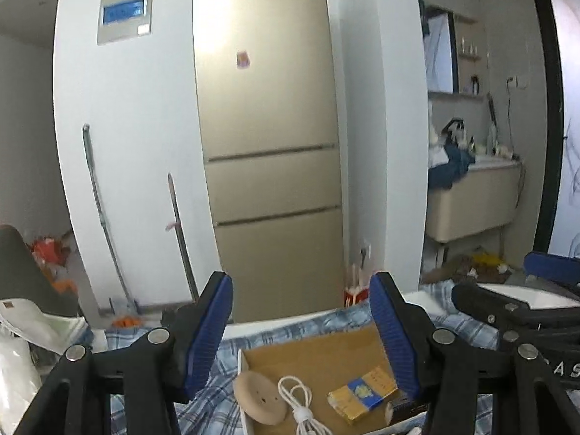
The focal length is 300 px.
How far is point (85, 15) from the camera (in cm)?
112.8
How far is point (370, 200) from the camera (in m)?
1.54
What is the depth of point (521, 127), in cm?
164.6
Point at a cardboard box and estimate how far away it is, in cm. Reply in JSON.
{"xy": [324, 362], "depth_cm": 41.2}
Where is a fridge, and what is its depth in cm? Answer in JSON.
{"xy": [262, 35], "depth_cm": 98.2}
